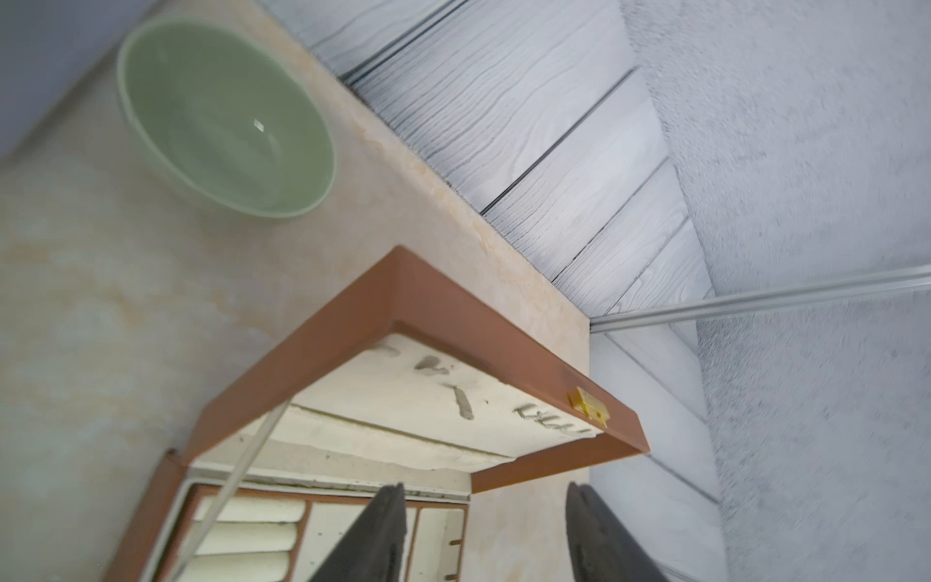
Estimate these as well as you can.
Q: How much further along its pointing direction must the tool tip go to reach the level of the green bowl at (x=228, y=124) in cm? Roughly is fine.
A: about 20 centimetres
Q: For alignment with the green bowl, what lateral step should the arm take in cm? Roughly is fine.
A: 18 centimetres to the left
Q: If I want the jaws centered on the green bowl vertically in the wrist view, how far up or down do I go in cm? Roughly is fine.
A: 9 centimetres up
